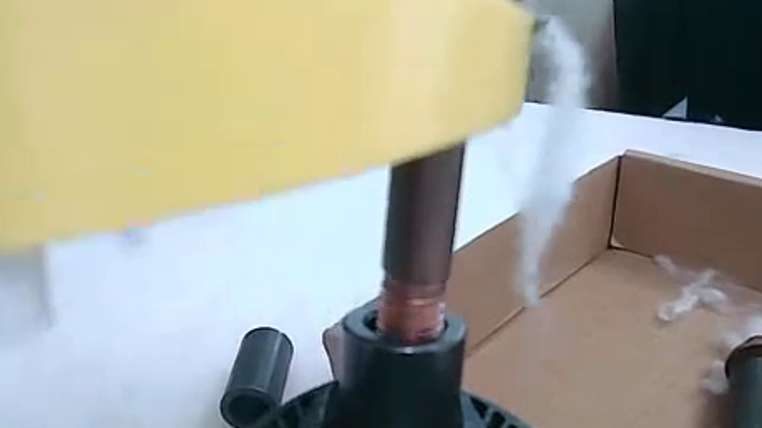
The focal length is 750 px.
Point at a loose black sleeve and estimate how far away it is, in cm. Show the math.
Pixel: (256, 379)
Endpoints: (230, 370), (284, 389)
Size in pixels = sqrt((284 - 230)**2 + (389 - 370)**2) = 57 px
Actual size ~ 1.7 cm
Depth = focal length * actual size / size in pixels = 750 * 1.7 / 57 = 22.4 cm
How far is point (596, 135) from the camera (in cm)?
45.7
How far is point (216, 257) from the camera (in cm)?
34.0
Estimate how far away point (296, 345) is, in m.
0.273
